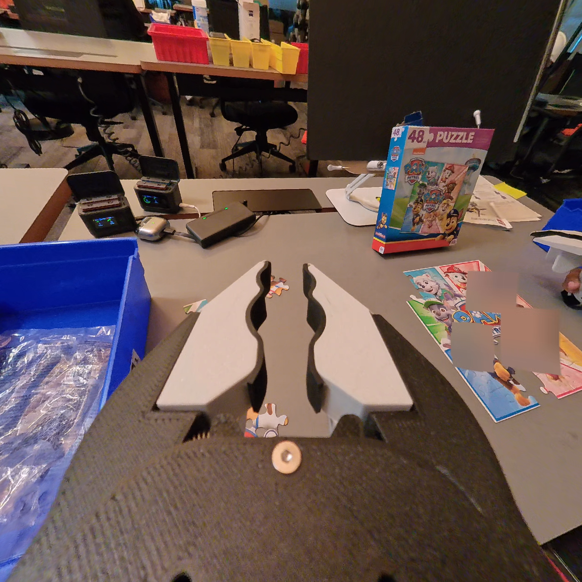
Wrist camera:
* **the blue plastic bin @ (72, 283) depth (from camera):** 324 millimeters.
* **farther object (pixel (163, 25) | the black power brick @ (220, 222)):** Pixel (163, 25).
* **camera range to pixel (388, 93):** 413 millimeters.
